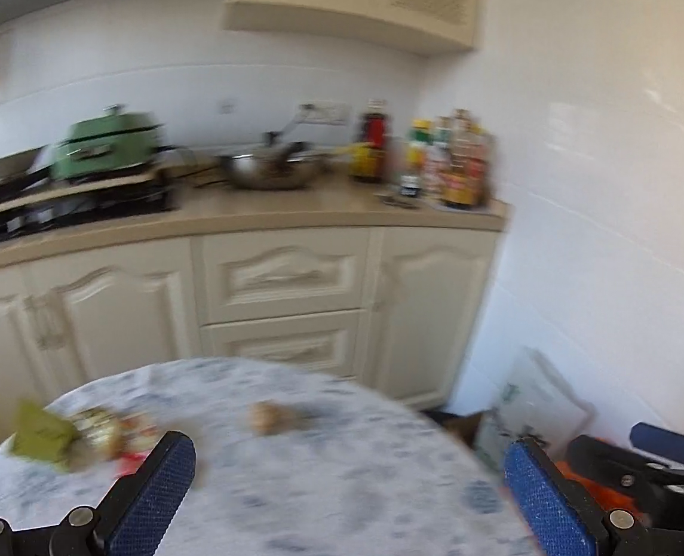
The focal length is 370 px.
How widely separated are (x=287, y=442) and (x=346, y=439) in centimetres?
5.7

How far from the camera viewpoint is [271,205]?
0.837 m

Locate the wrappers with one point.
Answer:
[72, 437]

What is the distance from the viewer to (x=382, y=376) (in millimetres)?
1143

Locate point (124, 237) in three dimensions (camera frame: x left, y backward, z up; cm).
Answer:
(46.2, -69.8, 10.0)

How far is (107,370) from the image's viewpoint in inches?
31.47

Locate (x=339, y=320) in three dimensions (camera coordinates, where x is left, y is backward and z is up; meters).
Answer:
(0.006, -0.993, -0.115)

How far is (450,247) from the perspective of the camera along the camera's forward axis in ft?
3.344

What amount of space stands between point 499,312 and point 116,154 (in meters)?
1.120

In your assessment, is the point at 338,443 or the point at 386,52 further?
the point at 386,52

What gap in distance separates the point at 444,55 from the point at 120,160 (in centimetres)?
113.3

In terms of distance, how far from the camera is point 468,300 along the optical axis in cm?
113.8

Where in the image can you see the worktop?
(323,541)

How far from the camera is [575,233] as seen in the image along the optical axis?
78.8 centimetres

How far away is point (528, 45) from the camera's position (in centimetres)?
82.2

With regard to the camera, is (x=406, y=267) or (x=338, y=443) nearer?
(x=338, y=443)

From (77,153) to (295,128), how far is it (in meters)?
0.787

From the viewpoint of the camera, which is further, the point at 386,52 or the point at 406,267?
the point at 386,52

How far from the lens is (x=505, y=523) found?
247 millimetres
